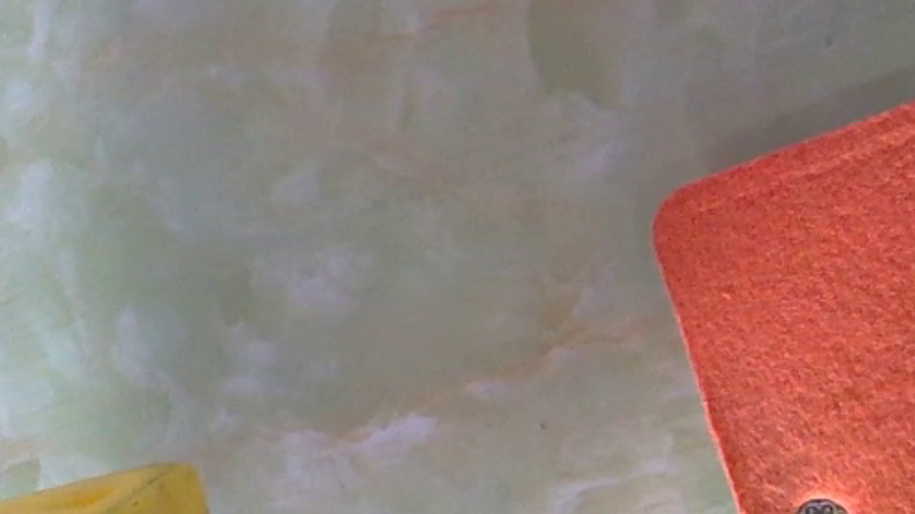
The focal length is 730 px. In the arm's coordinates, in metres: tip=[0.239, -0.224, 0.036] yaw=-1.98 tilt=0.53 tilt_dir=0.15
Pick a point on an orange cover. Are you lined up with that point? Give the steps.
Orange cover: pixel (912, 289)
Going straight down, the gripper lands at: (609, 407)
Gap right in the picture ≈ 0.042 m
Gap up in the picture ≈ 0.023 m
Picture right, in the arm's axes = (cos(yaw), sin(yaw)) = (cos(-1.98), sin(-1.98)) = (-0.398, -0.917)
Picture up, in the arm's axes = (-sin(yaw), cos(yaw)) = (0.917, -0.398)
Move = gap right · picture right + gap up · picture up = 0.042 · (-0.398, -0.917) + 0.023 · (0.917, -0.398) = (0.004, -0.048) m
New position = tip + move = (0.239, -0.224) + (0.004, -0.048) = (0.243, -0.272) m
Length of the move = √(0.004² + (-0.048)²) = 0.048 m
Lined up (within 0.02 m)? 0.048 ≥ 0.02, so no
